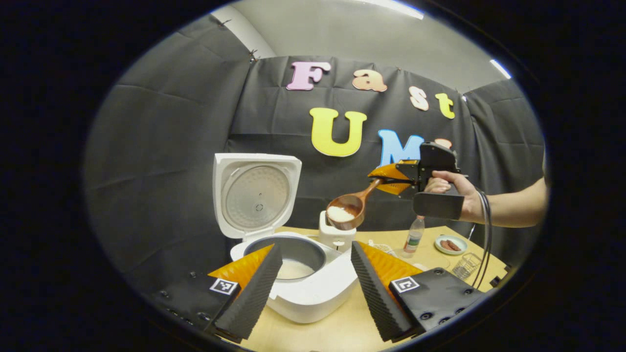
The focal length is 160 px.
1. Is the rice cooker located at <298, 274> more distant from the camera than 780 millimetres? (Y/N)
N
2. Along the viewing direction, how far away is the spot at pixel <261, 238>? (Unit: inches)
about 16.3 inches
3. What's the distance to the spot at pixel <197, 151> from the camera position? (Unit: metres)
about 0.649 metres
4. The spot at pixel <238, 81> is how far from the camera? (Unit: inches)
about 31.6 inches
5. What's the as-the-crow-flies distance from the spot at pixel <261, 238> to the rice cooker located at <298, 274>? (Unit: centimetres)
about 18.0 centimetres
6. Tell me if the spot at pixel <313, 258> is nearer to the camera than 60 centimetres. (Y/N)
Y
